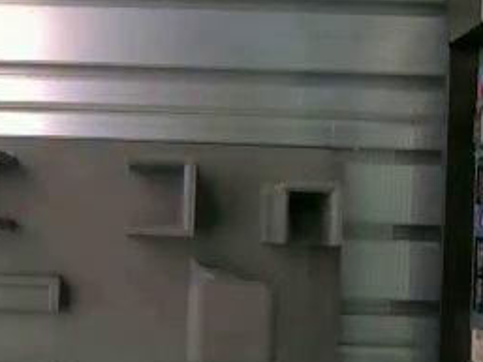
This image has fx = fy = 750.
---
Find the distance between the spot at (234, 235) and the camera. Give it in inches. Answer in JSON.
{"estimate_in": 15.4}
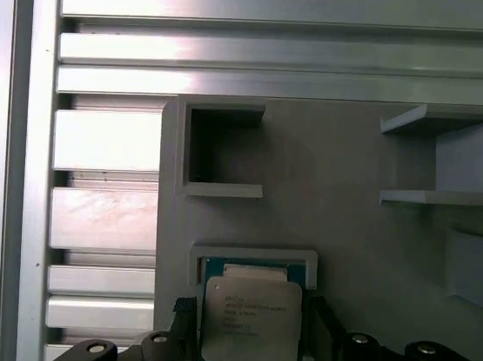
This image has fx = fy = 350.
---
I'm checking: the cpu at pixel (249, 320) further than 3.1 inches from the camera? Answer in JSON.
{"estimate": true}
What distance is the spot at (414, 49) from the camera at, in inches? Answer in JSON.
{"estimate_in": 7.1}
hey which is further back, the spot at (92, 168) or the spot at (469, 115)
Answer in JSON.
{"estimate": "spot at (92, 168)"}
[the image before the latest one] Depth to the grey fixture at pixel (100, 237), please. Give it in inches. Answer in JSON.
{"estimate_in": 15.1}
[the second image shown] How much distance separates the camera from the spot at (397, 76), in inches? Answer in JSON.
{"estimate_in": 7.0}
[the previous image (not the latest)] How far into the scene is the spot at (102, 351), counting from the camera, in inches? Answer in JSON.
{"estimate_in": 15.0}
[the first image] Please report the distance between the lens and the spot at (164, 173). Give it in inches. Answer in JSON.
{"estimate_in": 15.3}
